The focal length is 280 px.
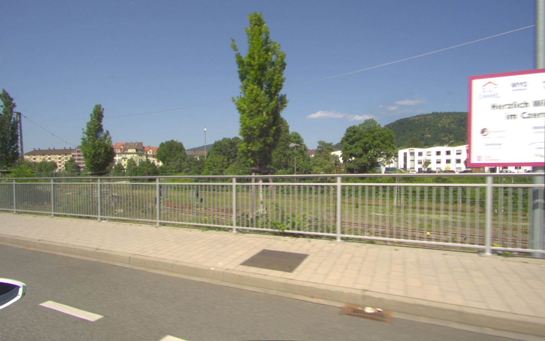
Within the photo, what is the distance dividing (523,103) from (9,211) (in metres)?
16.1

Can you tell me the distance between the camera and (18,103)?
536 inches

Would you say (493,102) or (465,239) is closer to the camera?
(493,102)

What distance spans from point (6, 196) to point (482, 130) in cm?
1548

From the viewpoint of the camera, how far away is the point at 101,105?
35.4ft

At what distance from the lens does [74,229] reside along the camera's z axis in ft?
23.5

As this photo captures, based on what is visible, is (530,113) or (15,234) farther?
(15,234)

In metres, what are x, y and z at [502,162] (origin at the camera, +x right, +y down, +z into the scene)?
(3.85, -0.21, 4.68)

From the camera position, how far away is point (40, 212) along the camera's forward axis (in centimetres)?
1109

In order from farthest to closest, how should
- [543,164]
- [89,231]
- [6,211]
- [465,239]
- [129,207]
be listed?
[465,239] → [6,211] → [129,207] → [89,231] → [543,164]

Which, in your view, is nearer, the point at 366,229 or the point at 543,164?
the point at 543,164

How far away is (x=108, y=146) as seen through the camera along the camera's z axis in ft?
35.1

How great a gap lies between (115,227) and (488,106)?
8.63 meters

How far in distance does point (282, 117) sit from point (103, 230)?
560cm

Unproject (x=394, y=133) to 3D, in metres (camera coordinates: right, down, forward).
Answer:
(34.06, -11.36, 78.10)

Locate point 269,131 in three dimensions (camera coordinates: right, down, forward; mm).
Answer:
(-79, -1114, 7412)

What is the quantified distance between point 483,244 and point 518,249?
3.03m

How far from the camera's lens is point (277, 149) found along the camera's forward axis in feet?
25.7

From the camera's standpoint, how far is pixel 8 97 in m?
13.7

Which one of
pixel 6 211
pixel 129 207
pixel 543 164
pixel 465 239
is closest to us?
pixel 543 164

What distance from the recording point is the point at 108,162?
10781 mm

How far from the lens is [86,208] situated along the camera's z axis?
956 centimetres

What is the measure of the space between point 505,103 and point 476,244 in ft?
114
